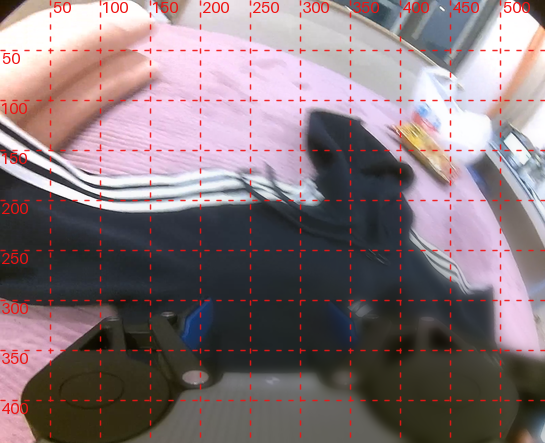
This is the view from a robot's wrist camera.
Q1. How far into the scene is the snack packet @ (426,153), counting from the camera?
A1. About 60.4 centimetres.

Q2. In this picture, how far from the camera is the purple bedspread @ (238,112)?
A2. It's roughly 43.9 centimetres from the lens.

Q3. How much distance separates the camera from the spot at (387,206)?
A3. It's about 37.5 centimetres away.

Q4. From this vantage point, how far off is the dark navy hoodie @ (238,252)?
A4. Estimated at 25.5 centimetres.

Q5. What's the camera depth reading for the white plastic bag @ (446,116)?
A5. 74.8 centimetres.

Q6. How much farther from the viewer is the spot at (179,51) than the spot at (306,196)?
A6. About 25.5 centimetres.

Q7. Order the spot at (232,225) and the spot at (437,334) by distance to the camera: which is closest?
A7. Should be the spot at (437,334).

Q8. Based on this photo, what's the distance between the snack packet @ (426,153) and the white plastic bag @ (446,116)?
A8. 39.1 centimetres or so.

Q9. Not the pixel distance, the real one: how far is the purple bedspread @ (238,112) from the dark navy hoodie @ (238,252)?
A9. It comes to 31.5 centimetres.

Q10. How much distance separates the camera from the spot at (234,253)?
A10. It's about 25.3 centimetres away.

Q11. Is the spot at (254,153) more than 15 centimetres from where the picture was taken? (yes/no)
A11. Yes

